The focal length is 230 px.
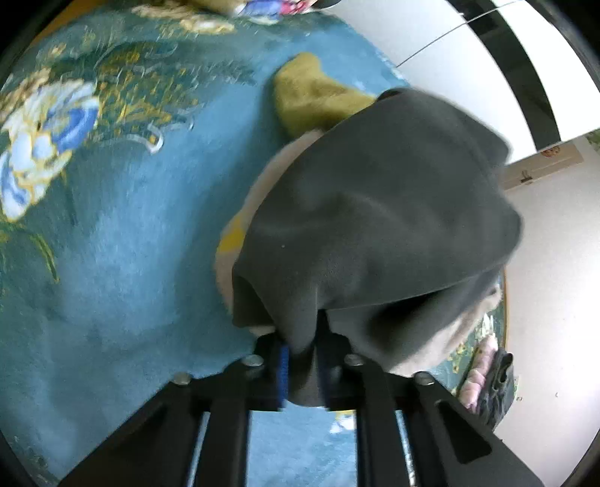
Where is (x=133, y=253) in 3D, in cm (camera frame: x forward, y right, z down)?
(14.4, -12.7, -0.2)

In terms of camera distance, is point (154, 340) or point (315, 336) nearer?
point (315, 336)

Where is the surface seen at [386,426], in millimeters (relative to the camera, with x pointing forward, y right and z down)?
(47, 24, 46)

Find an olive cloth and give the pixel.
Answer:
(311,97)

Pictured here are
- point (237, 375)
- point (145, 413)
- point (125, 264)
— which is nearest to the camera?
point (145, 413)

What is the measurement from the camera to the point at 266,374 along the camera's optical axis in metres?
0.076

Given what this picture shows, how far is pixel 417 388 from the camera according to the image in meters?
0.062

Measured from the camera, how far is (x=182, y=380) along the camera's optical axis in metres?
0.065

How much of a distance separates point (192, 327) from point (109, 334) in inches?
2.89

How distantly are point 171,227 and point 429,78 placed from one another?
161.4 cm

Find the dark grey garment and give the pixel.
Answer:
(375, 225)

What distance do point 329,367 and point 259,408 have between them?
3.0 centimetres

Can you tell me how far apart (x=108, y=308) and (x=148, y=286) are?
0.133 feet

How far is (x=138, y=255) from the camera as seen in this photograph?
0.146 meters

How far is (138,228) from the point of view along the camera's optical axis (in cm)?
14.6

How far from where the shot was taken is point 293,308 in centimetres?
9.6

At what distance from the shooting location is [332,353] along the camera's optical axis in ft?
0.283

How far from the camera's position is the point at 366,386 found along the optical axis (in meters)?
0.064

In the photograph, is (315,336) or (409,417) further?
(315,336)
